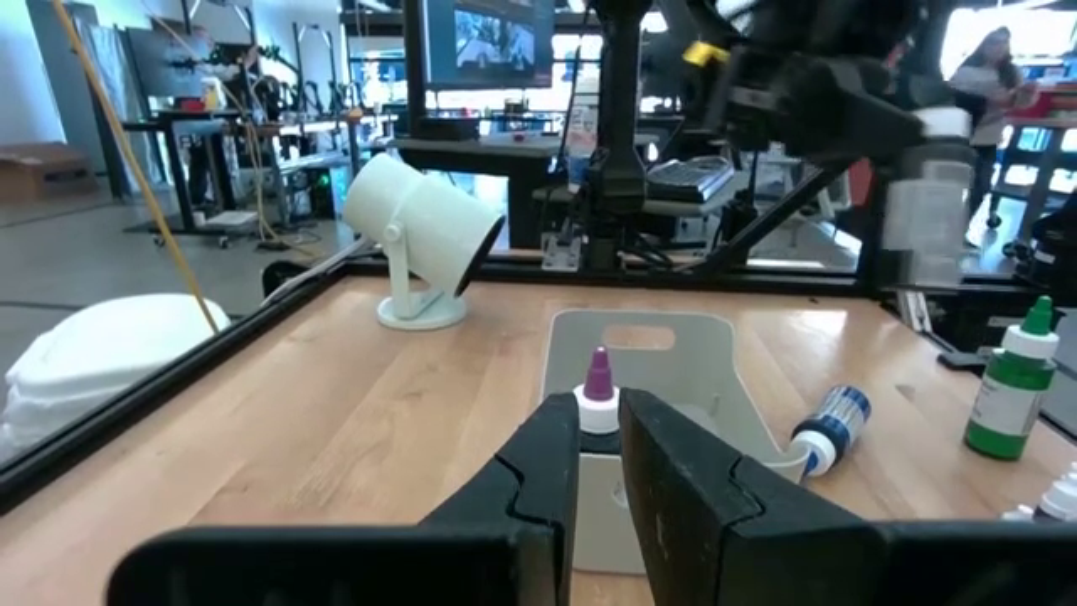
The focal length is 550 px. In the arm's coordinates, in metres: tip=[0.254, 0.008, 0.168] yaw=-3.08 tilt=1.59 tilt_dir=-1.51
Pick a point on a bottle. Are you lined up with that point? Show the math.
Bottle: at (1018, 372)
Spot straight below the gripper: below the image
Gap right in the image ≈ 0.324 m
Gap up in the image ≈ 0.244 m
Image right, in the arm's axes = (cos(yaw), sin(yaw)) = (cos(-3.08), sin(-3.08)) = (-0.998, -0.062)
Image up, in the arm's axes = (-sin(yaw), cos(yaw)) = (0.062, -0.998)
Move = gap right · image right + gap up · image up = 0.324 · (-0.998, -0.062) + 0.244 · (0.062, -0.998) = (-0.308, -0.264) m
Goal = tip + move = (0.254, 0.008) + (-0.308, -0.264) = (-0.054, -0.256) m
Length of the move = √((-0.308)² + (-0.264)²) = 0.406 m
Lined up (within 0.02 m)? 0.406 ≥ 0.02, so no
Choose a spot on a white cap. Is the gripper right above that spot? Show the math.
White cap: at (825, 451)
Spot straight below the gripper: below the image
Gap right in the image ≈ 0.184 m
Gap up in the image ≈ 0.217 m
Image right, in the arm's axes = (cos(yaw), sin(yaw)) = (cos(-3.08), sin(-3.08)) = (-0.998, -0.062)
Image up, in the arm's axes = (-sin(yaw), cos(yaw)) = (0.062, -0.998)
Move = gap right · image right + gap up · image up = 0.184 · (-0.998, -0.062) + 0.217 · (0.062, -0.998) = (-0.170, -0.228) m
Goal = tip + move = (0.254, 0.008) + (-0.170, -0.228) = (0.084, -0.220) m
Length of the move = √((-0.170)² + (-0.228)²) = 0.284 m
Lined up (within 0.02 m)? 0.284 ≥ 0.02, so no
